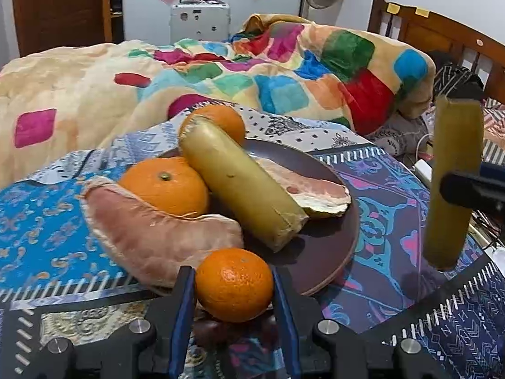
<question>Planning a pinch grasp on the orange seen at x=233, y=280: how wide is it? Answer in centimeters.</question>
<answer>3.1cm</answer>
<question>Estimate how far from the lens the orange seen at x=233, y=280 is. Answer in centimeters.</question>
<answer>10.2cm</answer>
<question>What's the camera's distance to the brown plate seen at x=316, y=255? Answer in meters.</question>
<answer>0.189m</answer>
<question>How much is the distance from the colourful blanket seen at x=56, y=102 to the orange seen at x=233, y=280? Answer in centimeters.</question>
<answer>54.3cm</answer>
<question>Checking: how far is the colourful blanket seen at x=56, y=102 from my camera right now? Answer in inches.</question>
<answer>17.5in</answer>
